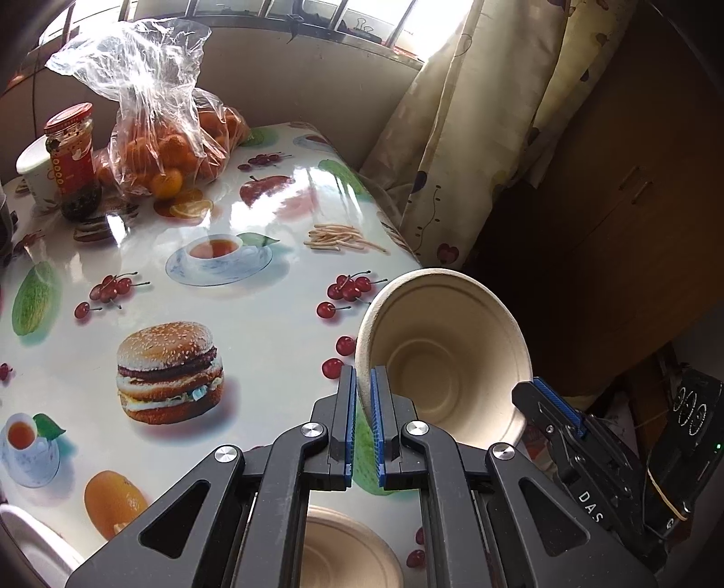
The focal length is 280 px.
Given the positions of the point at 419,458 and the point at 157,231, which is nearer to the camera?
the point at 419,458

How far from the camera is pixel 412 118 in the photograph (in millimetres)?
500

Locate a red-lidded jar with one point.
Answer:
(72, 158)

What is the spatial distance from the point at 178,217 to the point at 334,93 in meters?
0.429

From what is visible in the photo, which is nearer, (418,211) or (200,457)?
(200,457)

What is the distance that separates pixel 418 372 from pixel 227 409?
0.474 ft

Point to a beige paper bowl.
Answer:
(441, 358)

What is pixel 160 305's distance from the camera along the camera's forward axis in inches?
7.83

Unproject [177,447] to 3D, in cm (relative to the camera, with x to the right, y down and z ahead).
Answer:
(-13.2, 10.3, 14.8)

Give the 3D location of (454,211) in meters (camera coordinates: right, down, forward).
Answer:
(0.166, -0.163, 0.456)

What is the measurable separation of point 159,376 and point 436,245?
0.473m

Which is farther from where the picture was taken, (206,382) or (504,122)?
(504,122)

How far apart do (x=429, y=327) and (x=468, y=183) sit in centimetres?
34.6

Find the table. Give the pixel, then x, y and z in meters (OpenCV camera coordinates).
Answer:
[253, 317], at (-0.093, 0.012, 0.231)

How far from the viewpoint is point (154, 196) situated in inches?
10.05

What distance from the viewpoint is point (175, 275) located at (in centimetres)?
21.9

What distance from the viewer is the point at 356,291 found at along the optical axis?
28.4 centimetres

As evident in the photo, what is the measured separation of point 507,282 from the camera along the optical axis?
82.7 centimetres

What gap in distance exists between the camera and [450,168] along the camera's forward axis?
41.2 centimetres

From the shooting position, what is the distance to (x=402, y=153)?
570mm
